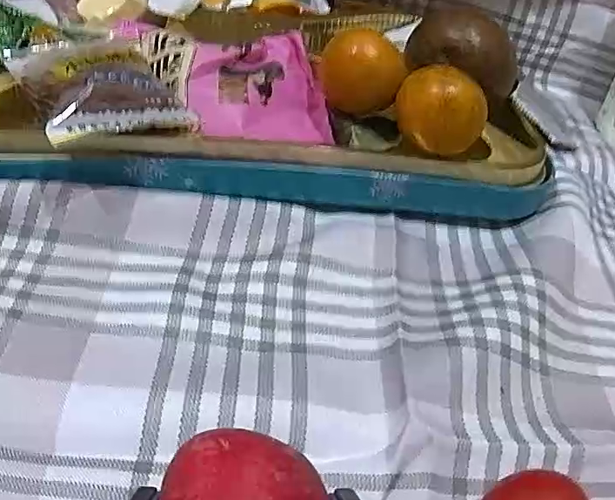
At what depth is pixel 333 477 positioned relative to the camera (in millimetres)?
177

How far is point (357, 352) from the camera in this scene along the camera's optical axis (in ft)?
0.714

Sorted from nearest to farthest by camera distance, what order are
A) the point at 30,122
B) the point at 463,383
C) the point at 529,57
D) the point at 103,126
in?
the point at 463,383, the point at 103,126, the point at 30,122, the point at 529,57

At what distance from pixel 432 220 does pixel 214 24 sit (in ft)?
0.473

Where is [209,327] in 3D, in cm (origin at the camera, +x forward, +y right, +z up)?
(21.6, -3.3, -2.6)

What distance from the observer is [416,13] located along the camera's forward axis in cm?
43.5

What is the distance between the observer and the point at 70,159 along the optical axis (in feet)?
0.798

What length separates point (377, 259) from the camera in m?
0.256

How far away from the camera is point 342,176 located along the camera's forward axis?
0.864 feet

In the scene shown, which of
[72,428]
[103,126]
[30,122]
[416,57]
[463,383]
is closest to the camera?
[72,428]

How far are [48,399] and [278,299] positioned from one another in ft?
0.292

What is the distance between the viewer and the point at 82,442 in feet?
0.567

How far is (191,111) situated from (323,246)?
7.6cm

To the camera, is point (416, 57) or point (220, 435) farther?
point (416, 57)

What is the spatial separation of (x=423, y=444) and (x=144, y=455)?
0.273 feet

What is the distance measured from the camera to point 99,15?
30.9 cm

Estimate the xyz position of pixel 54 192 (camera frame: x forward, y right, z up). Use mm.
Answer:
(242, -99, 25)

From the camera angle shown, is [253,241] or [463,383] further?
[253,241]

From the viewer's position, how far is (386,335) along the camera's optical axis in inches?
8.86

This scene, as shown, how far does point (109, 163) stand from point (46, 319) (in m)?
0.072

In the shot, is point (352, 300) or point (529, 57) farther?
point (529, 57)

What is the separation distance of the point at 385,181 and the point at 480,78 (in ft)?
0.277

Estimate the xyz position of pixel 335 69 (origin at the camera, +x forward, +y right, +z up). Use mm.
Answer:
(268, 12, 77)
